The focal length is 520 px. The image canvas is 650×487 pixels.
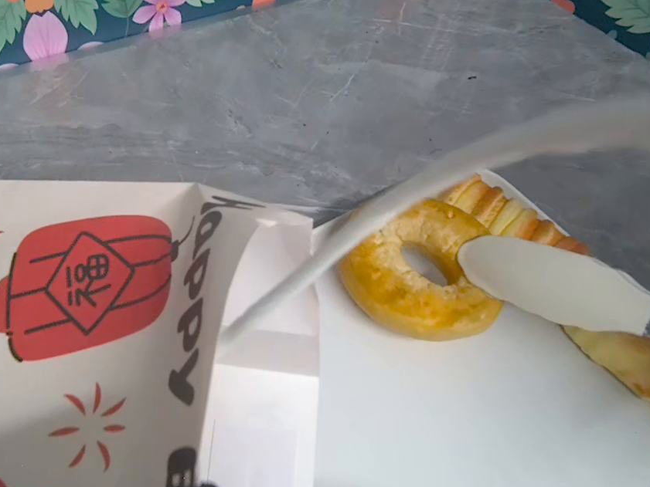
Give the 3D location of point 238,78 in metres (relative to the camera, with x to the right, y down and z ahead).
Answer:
(-0.082, -0.141, 0.461)

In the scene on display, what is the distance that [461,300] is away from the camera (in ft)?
1.077

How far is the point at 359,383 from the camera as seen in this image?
0.317 meters

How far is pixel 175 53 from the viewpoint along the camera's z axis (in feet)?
1.516

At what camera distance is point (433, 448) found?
12.13 inches

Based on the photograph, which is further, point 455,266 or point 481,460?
point 455,266

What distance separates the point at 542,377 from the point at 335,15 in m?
0.384

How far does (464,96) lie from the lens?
52.4 cm

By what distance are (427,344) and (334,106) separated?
0.723 feet

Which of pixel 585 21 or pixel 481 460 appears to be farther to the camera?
pixel 585 21

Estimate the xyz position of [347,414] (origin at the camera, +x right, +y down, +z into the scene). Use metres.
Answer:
(0.008, 0.089, 0.303)

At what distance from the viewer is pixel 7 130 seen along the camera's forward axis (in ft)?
1.171

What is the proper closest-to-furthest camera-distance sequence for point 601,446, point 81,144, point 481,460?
point 481,460, point 601,446, point 81,144

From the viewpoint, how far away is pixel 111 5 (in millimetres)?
454

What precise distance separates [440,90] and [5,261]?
1.408 feet

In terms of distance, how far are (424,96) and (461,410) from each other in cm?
28.4

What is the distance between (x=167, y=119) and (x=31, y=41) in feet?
0.515

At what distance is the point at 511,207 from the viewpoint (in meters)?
0.386

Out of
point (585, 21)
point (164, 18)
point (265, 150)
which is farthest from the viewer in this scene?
point (585, 21)

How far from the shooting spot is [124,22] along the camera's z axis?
0.475 m

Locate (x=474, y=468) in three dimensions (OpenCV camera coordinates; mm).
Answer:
(74, 112, 309)

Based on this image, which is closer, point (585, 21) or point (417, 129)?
point (417, 129)

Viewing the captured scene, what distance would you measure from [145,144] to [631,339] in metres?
0.337
